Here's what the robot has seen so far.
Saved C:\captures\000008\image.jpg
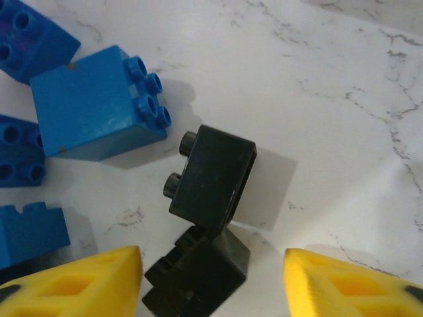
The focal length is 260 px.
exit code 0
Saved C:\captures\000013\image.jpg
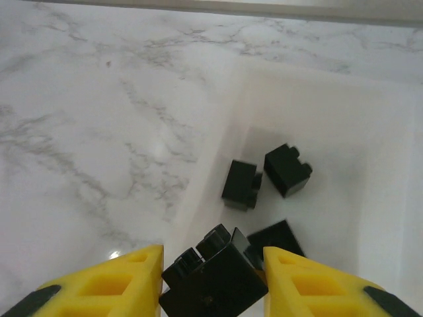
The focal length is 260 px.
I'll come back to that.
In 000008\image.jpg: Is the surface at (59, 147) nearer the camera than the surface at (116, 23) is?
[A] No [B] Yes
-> [B]
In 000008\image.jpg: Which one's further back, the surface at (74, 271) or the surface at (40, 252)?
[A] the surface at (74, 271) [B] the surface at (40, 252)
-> [B]
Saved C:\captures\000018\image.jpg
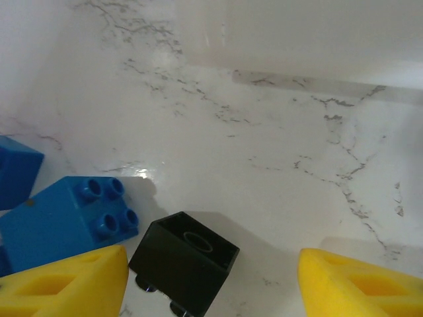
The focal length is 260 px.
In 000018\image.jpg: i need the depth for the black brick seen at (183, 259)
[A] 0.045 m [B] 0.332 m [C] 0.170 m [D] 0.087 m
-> [D]
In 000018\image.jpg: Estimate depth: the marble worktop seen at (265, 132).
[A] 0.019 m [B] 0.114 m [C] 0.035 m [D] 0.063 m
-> [B]
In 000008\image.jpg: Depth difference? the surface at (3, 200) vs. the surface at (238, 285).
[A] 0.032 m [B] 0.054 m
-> [B]
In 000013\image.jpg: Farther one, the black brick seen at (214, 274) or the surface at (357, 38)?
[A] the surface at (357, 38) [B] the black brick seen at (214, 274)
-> [A]
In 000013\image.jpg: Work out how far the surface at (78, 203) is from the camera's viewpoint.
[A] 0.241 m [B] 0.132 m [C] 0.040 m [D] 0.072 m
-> [A]
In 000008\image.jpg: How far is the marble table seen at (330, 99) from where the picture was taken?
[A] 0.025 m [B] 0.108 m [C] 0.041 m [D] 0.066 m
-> [B]
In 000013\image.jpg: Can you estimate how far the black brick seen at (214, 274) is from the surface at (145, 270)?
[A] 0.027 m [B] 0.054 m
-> [A]
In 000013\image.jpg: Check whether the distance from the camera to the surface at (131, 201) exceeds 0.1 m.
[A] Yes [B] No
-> [A]
